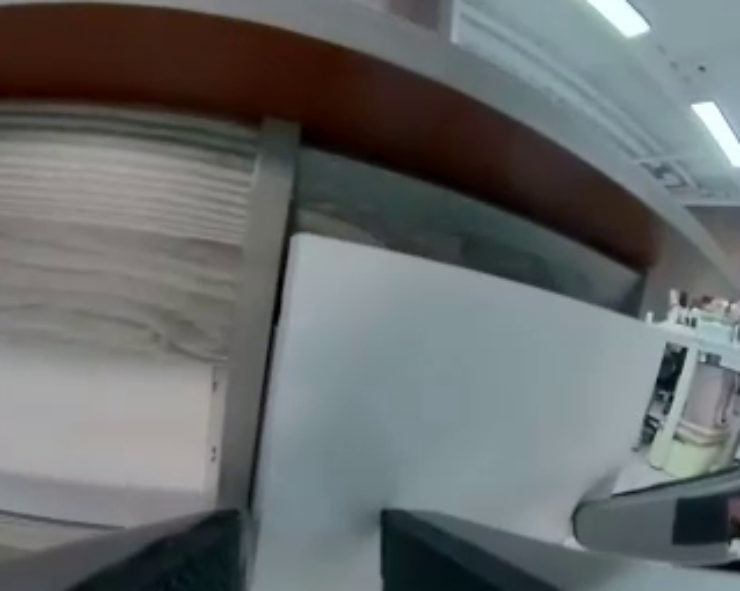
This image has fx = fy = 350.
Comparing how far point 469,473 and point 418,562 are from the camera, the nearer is point 418,562.
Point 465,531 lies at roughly 7.0 cm from the camera.
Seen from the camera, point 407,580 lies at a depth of 7.3 cm.
